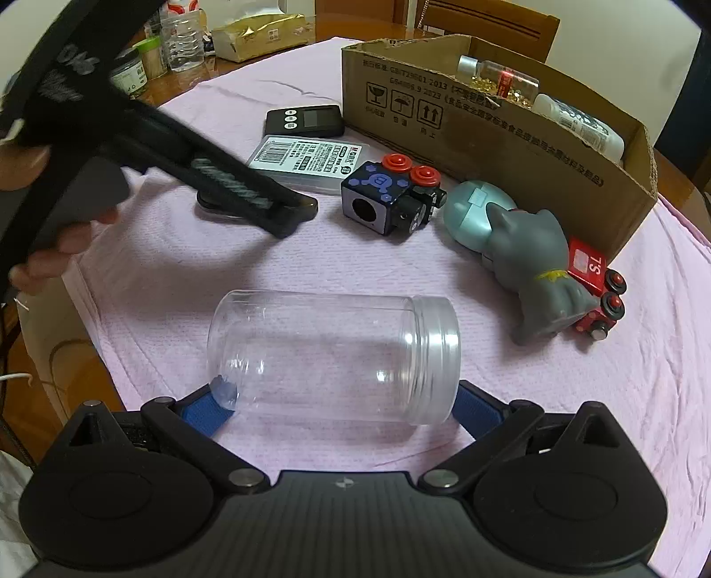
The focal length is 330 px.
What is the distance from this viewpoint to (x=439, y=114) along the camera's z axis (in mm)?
200

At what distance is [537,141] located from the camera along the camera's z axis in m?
0.163

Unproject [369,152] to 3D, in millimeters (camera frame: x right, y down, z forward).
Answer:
(20, -125, 249)

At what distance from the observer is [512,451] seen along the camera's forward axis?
67mm

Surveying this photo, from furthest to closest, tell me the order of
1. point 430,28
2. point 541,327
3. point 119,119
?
point 430,28
point 541,327
point 119,119

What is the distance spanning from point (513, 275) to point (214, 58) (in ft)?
1.917

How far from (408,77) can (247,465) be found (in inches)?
9.66

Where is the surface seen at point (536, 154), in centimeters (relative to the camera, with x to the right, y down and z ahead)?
(12.2, -9.7, 16.9)

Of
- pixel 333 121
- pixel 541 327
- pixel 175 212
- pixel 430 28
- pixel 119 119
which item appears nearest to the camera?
pixel 119 119

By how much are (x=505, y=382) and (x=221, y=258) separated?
0.178 meters

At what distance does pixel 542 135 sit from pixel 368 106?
0.471 feet

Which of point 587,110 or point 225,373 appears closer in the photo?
point 225,373

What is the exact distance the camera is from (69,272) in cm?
18.6

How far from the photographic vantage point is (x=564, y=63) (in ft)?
4.010

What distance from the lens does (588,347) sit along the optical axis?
0.164 meters

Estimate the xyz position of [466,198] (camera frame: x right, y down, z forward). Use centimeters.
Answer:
(7.7, -6.8, 19.3)

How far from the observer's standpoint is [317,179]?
0.218 m

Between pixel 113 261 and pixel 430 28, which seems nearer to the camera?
pixel 113 261

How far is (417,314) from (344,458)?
7.5 centimetres

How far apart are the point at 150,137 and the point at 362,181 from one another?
5.01 inches

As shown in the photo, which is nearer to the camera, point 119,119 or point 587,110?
point 119,119

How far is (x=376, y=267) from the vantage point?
0.191 metres

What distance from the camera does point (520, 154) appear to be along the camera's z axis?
0.585 feet
